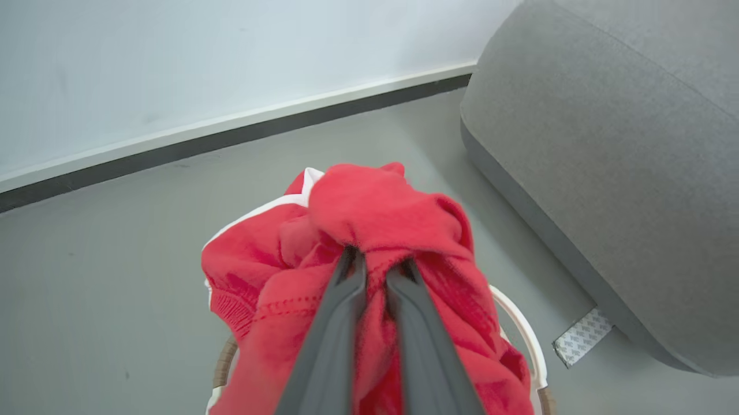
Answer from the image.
Do you think the patterned grey strip at (583,344) or the spot at (564,99) is closer to the camera? Answer: the spot at (564,99)
Which one is more distant from the lens: the spot at (564,36) or the spot at (410,18)? Answer: the spot at (410,18)
Is it the spot at (304,76) or the spot at (136,378) that's farther from the camera? Answer: the spot at (304,76)
please estimate depth for the spot at (350,130)
Answer in centimetres. No need to be exact. Say it as you would aloud. Answer: sixty-six centimetres
For this image, determine the depth of the spot at (197,383). Answer in centimetres. No need to be exact. Say it as you would aloud. Answer: thirty-seven centimetres
